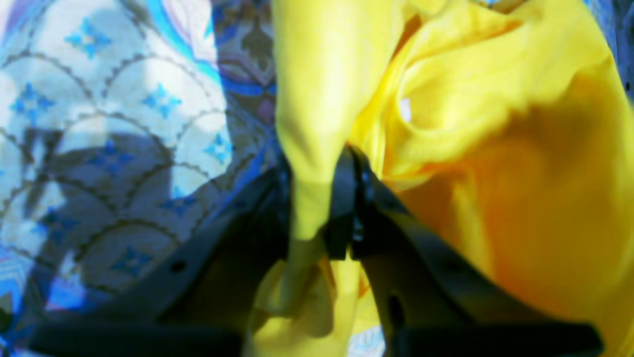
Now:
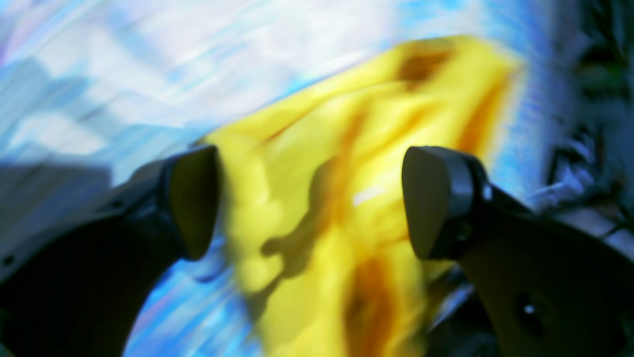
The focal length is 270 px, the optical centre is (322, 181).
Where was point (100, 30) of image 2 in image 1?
out of view
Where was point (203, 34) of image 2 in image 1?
out of view
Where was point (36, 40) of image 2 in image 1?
out of view
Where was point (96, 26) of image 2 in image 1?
out of view
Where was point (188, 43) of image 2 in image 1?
out of view
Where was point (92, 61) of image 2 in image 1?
out of view
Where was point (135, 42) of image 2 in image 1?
out of view
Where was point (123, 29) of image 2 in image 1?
out of view
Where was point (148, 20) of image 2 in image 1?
out of view
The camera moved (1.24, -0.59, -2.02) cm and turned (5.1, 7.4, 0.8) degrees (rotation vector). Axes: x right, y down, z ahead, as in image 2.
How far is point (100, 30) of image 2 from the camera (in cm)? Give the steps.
Same point in image 1: out of view, so can't triangulate
Depth ≈ 10.9 cm
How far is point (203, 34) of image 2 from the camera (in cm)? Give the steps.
Same point in image 1: out of view, so can't triangulate
Depth ≈ 13.4 cm
